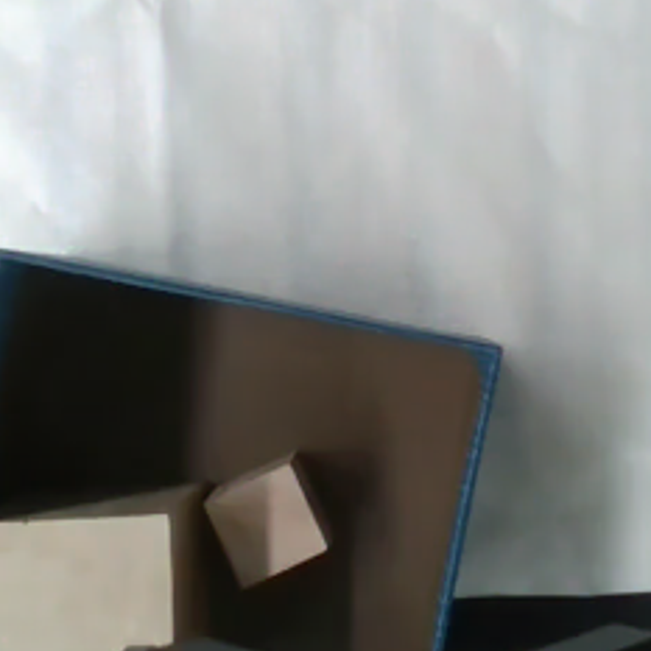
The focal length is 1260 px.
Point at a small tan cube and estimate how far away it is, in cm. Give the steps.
Pixel: (264, 509)
Opposite edges: (247, 476), (288, 568)
Span in pixels = √((288 - 247)² + (568 - 476)²) = 101 px
Physical span ≈ 3.1 cm
Depth = focal length × physical span / span in pixels = 1260 × 3.1 / 101 = 38.7 cm
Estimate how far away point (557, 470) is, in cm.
42.7
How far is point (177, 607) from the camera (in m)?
0.367
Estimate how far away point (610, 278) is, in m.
0.428
